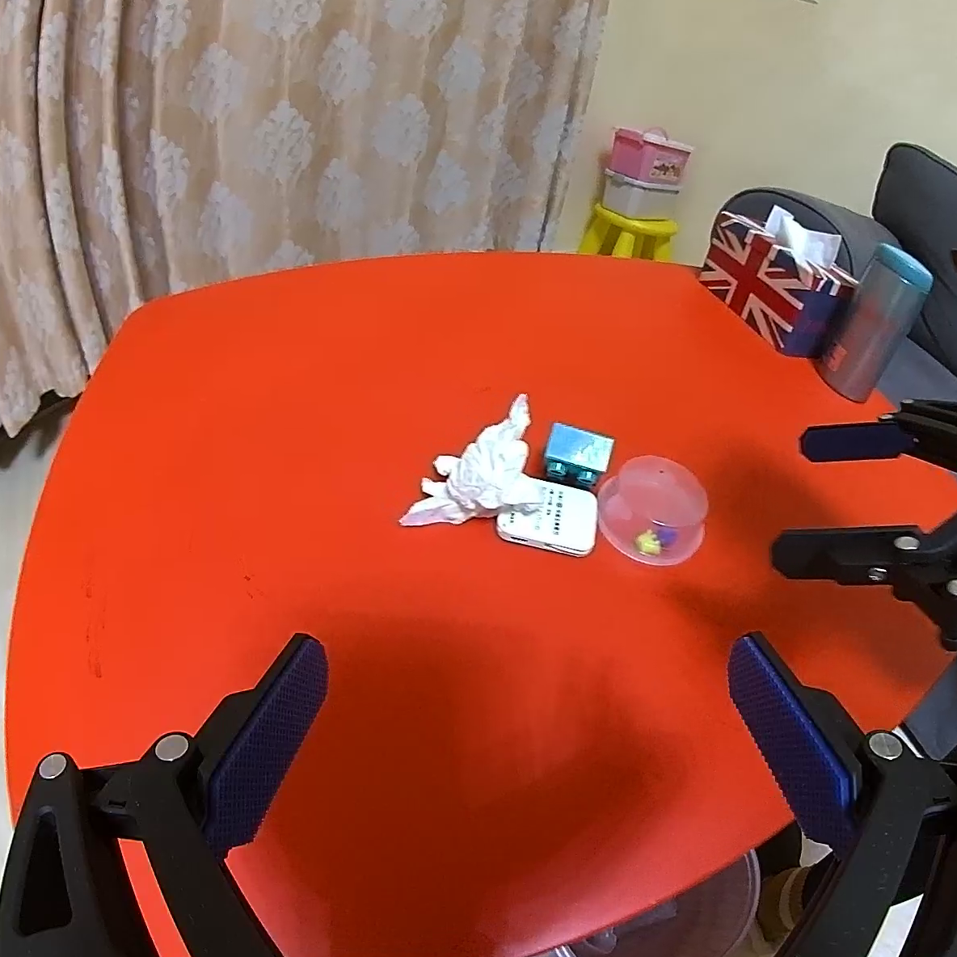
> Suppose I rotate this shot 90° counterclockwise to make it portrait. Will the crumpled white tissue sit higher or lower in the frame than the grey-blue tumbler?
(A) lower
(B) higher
A
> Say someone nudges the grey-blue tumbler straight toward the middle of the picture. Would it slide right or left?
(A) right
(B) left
B
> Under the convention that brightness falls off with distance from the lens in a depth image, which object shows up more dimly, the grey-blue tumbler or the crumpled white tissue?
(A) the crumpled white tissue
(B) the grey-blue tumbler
B
